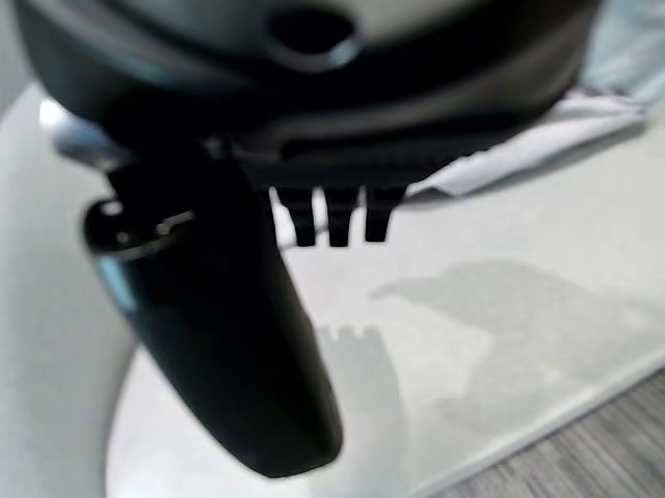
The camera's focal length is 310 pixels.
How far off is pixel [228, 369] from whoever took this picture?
8.4 cm.
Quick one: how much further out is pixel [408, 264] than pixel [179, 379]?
23.2 cm.
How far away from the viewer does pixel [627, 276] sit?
25.8 cm.
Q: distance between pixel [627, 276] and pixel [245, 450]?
31.8 cm.
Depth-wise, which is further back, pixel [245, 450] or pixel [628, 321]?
Pixel [628, 321].
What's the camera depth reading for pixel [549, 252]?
27.5 cm.
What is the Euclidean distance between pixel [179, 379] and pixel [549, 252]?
30.3 cm.
